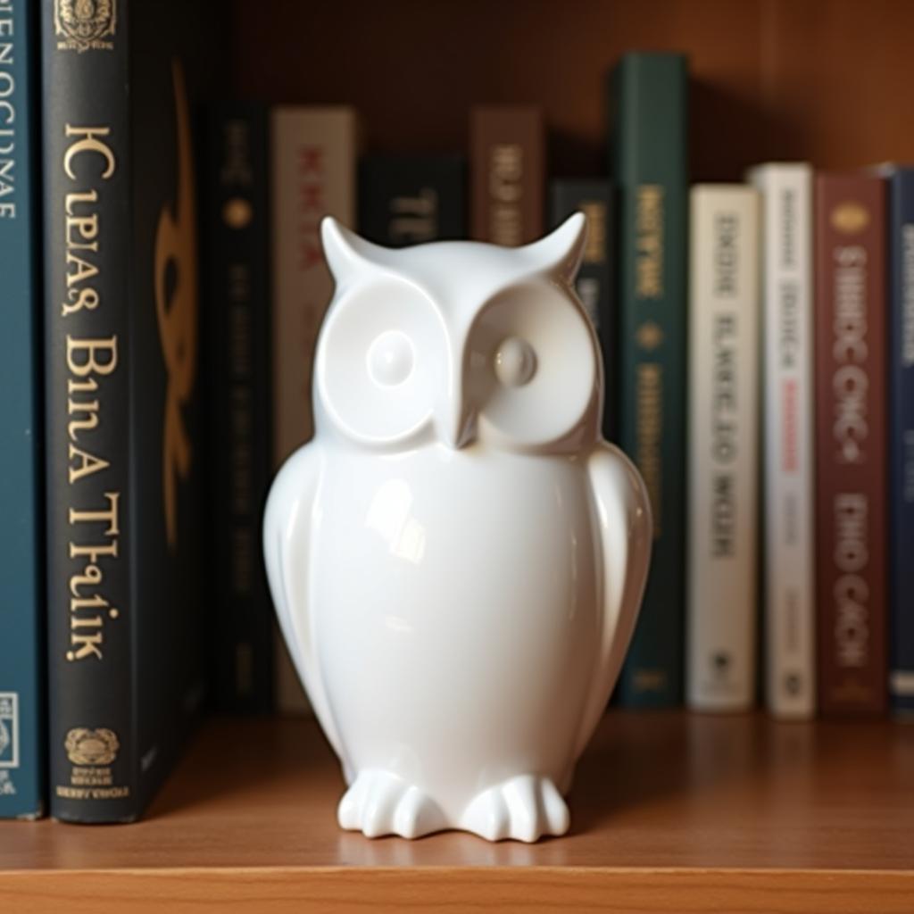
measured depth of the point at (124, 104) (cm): 68.2
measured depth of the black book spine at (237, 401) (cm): 81.2
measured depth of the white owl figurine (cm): 67.1
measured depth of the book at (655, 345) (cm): 81.2
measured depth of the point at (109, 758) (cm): 69.1
